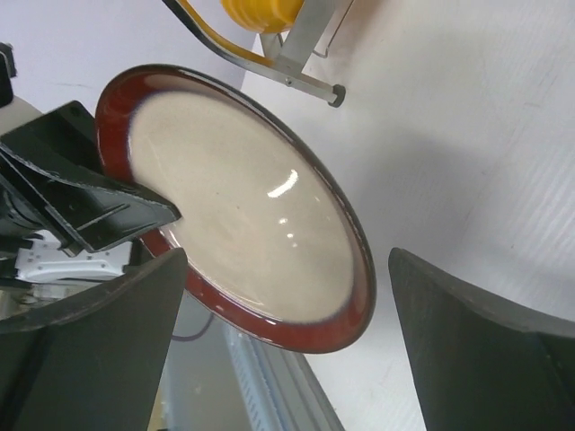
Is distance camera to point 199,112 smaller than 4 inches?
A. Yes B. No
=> B
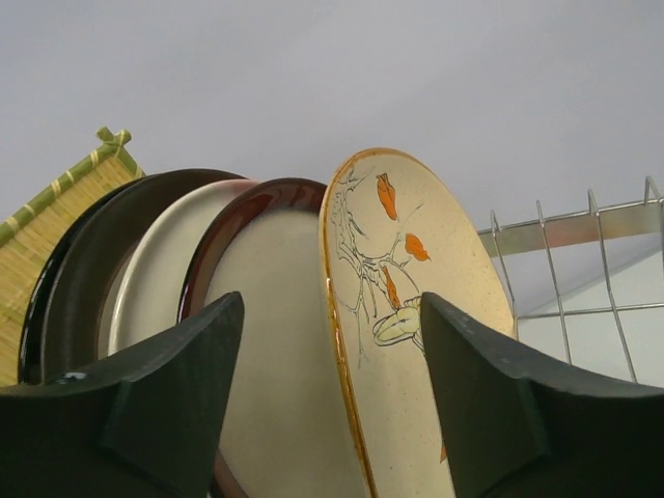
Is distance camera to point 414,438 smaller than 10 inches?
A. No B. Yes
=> B
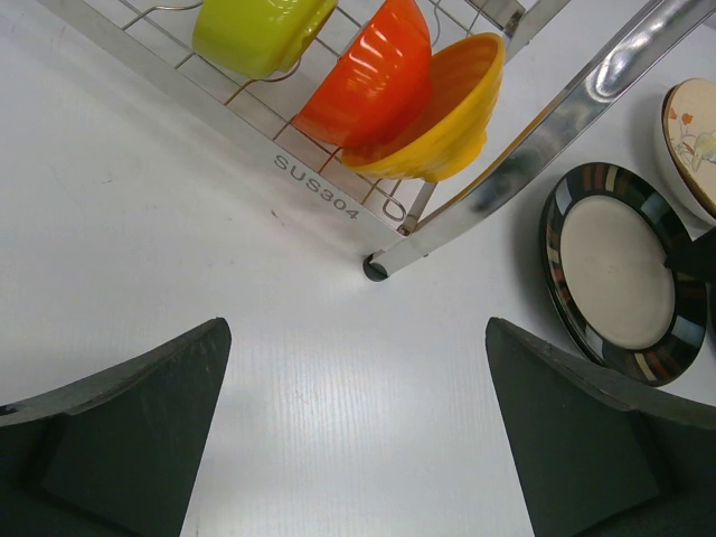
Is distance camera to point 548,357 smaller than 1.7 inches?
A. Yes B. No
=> B
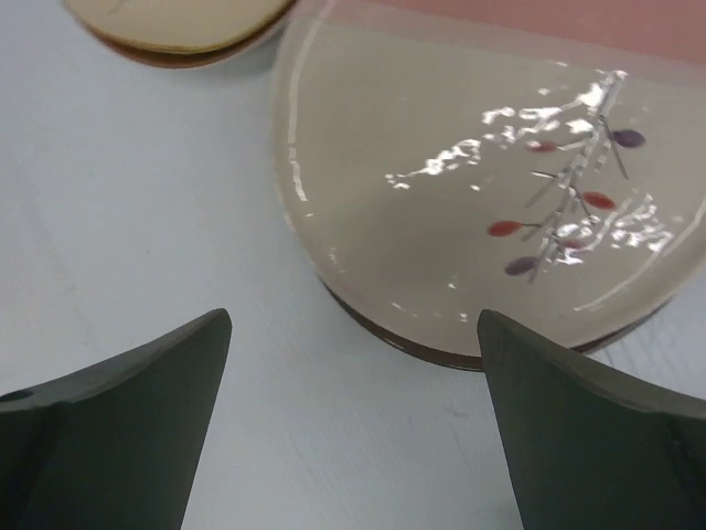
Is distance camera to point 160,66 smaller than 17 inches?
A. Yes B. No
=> A
